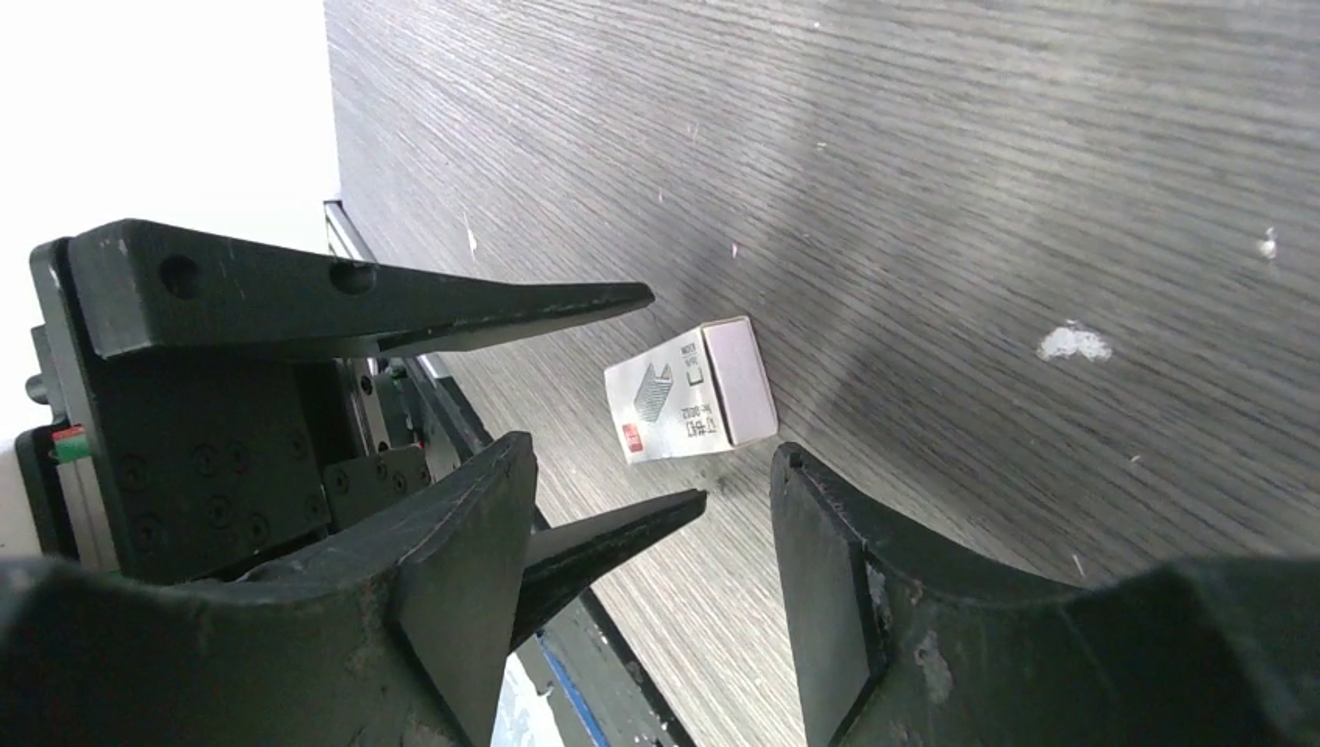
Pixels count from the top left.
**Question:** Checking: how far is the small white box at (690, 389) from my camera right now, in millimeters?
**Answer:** About 171 millimeters from the camera.

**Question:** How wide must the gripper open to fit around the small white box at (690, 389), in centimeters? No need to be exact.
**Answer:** Maybe 3 centimeters.

